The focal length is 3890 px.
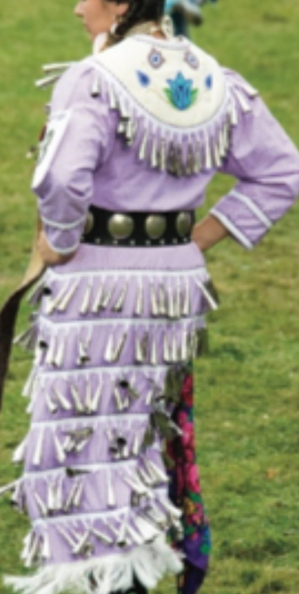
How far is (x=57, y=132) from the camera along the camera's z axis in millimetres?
7922

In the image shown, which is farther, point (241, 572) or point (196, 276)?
point (241, 572)

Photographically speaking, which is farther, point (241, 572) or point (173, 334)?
point (241, 572)

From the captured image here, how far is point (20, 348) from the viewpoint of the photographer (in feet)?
49.9

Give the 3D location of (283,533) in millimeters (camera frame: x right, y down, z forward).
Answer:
(382, 676, 11095)

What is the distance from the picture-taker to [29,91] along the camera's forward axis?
24046 mm

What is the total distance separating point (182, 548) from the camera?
352 inches

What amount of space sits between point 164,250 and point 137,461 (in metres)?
0.47

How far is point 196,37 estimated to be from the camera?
86.6 ft

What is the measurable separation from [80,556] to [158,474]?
317 millimetres

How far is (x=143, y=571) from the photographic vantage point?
8.39 m

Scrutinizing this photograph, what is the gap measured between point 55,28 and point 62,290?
1917 cm

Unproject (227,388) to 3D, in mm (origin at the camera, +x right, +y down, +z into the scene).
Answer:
(277, 326, 13775)

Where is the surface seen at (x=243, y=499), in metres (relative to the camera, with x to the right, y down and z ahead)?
(0.28, 0.61, 11.62)

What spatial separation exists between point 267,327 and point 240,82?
6.76 m

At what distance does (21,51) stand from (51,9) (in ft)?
8.01

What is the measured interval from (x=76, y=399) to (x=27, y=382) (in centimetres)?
42

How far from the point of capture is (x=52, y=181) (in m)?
7.86

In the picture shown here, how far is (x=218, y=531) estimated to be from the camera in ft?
36.6

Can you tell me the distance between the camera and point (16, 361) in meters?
14.7

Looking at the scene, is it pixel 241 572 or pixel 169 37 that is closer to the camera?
pixel 169 37
